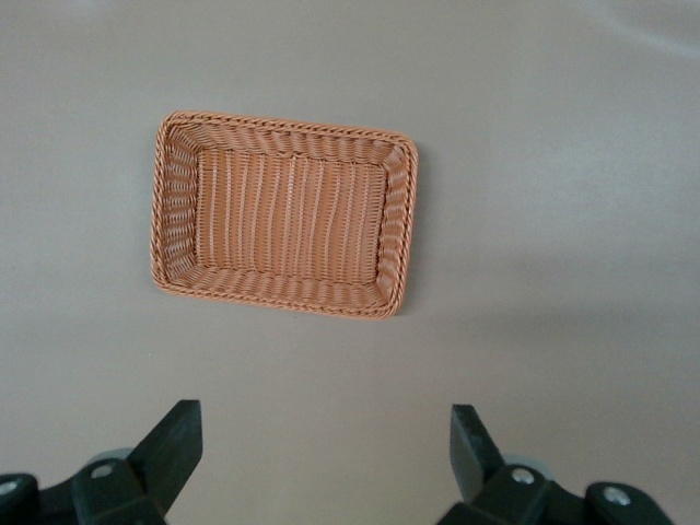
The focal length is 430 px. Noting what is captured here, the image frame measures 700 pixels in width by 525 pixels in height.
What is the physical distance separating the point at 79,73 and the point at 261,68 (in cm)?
26.8

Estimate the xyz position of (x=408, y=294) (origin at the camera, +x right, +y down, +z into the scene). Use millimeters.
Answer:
(81, 40, 621)

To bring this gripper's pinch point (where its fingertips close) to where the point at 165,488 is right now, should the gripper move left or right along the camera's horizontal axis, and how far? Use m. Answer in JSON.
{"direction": "left", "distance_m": 0.045}

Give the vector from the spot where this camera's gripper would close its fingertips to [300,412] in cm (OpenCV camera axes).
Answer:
(-7.1, 16.1, 48.4)

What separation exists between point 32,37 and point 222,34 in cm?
27.7

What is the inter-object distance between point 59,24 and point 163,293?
0.412 m

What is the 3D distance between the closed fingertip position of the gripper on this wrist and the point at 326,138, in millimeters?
457

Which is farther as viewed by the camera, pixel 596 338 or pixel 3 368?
pixel 3 368

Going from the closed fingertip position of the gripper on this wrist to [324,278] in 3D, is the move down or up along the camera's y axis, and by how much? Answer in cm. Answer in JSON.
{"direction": "up", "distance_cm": 4.6}

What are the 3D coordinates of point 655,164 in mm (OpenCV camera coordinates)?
(423, -144, 588)

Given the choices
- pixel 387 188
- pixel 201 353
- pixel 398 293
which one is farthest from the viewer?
pixel 201 353

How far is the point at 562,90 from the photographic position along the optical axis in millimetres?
583

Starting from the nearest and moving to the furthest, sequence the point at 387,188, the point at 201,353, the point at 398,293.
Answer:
the point at 398,293 → the point at 387,188 → the point at 201,353

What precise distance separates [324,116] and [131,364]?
477 millimetres

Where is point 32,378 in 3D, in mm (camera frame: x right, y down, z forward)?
(-506, 176, 661)

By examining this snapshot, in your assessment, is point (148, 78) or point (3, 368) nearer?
point (148, 78)

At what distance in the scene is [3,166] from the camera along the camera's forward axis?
62.8 centimetres

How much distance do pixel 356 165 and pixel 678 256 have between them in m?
0.478

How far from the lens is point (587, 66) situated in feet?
1.898

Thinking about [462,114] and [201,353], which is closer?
[462,114]

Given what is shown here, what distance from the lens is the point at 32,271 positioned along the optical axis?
64.3 cm

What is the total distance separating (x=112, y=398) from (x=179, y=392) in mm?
111

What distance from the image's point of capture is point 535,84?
584mm

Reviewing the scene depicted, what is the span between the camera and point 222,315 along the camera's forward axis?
63.8cm

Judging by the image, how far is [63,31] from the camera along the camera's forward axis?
604 millimetres

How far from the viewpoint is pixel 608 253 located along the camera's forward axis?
0.603 metres

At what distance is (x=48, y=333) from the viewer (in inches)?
25.69
